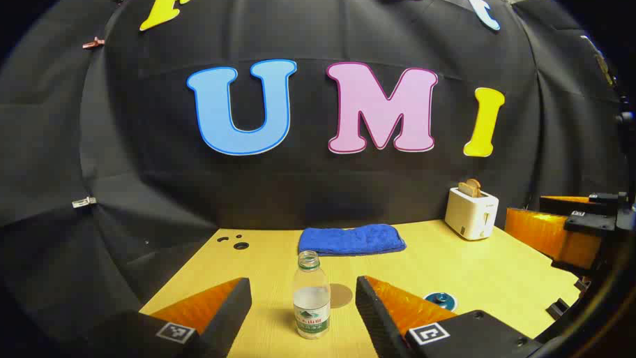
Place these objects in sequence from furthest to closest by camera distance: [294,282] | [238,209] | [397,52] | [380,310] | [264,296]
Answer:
[238,209] → [397,52] → [264,296] → [294,282] → [380,310]

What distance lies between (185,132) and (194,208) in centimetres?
29.9

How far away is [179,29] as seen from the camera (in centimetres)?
45.9

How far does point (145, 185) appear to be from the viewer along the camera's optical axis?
613 millimetres

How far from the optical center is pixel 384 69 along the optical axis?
567 millimetres

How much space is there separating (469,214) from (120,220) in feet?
3.942

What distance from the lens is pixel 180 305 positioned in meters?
0.089

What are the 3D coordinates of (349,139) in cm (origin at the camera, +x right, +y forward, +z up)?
(9.3, 63.8, 12.9)

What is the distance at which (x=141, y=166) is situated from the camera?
59.9 centimetres

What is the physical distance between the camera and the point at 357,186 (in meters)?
0.706

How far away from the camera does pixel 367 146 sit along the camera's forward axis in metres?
0.656

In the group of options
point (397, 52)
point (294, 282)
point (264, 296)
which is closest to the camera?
point (294, 282)

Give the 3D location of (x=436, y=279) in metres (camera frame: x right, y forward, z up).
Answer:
(0.318, 0.473, -0.299)

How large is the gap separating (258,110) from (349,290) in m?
0.590

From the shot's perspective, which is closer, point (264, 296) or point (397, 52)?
point (264, 296)

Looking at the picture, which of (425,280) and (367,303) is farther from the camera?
(425,280)

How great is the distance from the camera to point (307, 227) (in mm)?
757

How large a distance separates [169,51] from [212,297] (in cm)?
77.8

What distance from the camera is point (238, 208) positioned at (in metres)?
0.703

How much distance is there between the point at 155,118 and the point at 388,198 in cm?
83.9

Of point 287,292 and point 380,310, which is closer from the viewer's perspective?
point 380,310

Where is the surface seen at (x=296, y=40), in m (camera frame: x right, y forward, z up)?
(-0.054, 0.521, 0.447)

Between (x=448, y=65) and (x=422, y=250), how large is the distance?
0.700 m
